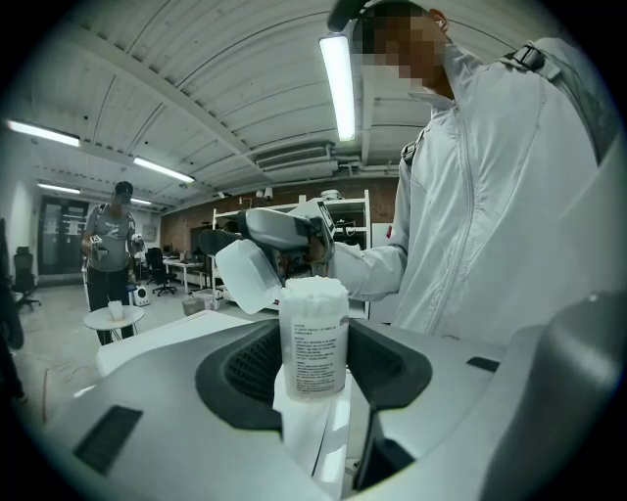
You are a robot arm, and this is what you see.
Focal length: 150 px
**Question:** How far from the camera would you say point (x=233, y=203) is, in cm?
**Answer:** approx. 371.7 cm

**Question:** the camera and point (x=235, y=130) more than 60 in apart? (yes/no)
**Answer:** yes

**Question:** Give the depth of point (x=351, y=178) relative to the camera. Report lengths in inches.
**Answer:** approx. 118.0 in

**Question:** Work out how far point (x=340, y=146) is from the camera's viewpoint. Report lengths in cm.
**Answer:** approx. 239.7 cm

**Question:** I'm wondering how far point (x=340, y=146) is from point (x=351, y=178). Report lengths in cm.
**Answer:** approx. 77.4 cm

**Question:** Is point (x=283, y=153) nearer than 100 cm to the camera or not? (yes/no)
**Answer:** no

